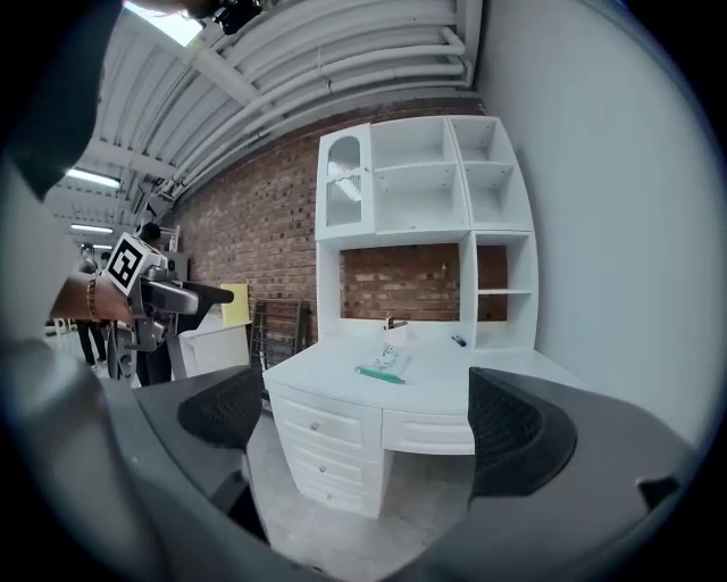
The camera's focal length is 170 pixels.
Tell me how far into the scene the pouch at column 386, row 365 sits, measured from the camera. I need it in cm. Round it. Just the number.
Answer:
54
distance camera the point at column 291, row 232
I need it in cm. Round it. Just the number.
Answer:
124
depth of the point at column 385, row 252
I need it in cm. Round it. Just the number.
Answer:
104
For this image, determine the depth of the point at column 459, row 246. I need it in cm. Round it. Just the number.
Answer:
82
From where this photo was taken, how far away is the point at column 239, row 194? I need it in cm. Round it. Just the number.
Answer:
143
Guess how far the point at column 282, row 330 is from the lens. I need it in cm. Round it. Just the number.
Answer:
127
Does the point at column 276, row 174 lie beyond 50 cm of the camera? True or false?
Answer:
true
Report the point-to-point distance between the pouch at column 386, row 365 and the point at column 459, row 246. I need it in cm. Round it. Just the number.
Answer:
70
